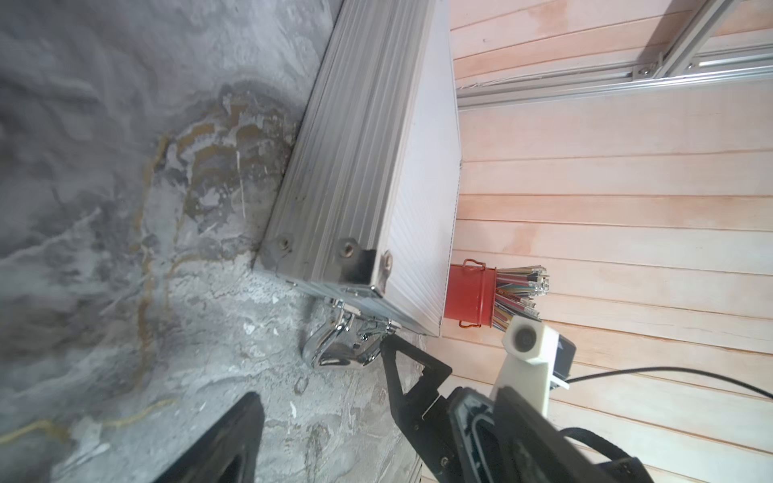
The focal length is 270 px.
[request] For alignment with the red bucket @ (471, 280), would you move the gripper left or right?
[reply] right
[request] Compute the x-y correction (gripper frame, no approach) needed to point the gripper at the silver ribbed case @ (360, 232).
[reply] left 0.8 centimetres, then up 4.0 centimetres
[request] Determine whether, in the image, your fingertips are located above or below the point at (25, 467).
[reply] above
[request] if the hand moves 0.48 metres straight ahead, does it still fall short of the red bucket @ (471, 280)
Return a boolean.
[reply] false
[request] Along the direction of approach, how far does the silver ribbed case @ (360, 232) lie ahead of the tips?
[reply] 4.6 centimetres
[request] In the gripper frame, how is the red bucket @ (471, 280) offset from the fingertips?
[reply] right 14.6 centimetres, then down 15.0 centimetres, then forward 29.9 centimetres
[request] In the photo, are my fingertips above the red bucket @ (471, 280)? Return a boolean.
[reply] false
